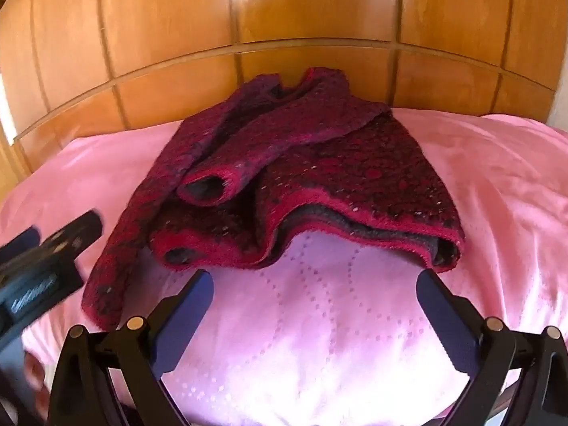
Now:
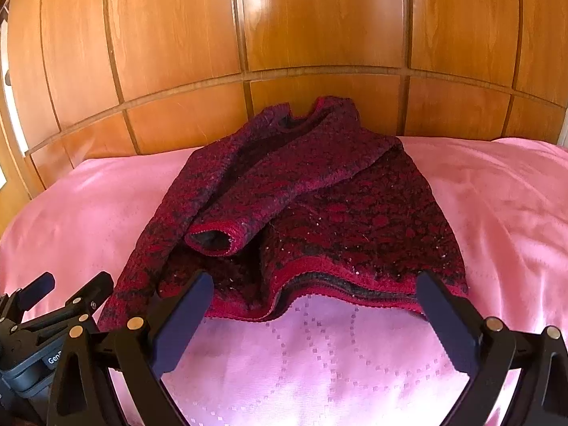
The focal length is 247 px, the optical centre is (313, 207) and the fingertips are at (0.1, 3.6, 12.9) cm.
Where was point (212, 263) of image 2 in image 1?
[205, 214]
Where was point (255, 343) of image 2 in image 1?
[250, 294]
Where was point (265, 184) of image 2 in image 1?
[259, 137]
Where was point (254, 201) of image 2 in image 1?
[248, 148]
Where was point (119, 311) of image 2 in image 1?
[107, 267]
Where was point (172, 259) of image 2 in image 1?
[164, 212]
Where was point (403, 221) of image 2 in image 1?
[396, 174]
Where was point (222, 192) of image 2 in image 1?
[214, 150]
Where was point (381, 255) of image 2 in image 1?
[377, 200]
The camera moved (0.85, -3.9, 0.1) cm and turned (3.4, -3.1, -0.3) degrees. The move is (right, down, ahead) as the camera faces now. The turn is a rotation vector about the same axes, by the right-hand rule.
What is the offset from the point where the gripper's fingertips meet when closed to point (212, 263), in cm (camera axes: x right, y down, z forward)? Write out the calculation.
Match in image 1: (205, 214)
Lens distortion: too large to triangulate
Depth by eye: about 23.9 cm
Right of the camera: about -10.5 cm
Down from the camera: about 5.9 cm
Offset = (right, down, depth) - fingertips = (-10.5, 5.9, 23.9) - (0.1, 3.6, 12.9) = (-10.6, 2.3, 11.0) cm
Between the fingers? no
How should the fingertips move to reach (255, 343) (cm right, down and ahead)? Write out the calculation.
Match in image 1: (250, 294)
Lens distortion: too large to triangulate
Depth by eye: about 20.5 cm
Right of the camera: about -5.5 cm
Down from the camera: about 13.0 cm
Offset = (right, down, depth) - fingertips = (-5.5, 13.0, 20.5) - (0.1, 3.6, 12.9) = (-5.6, 9.4, 7.6) cm
Between the fingers? no
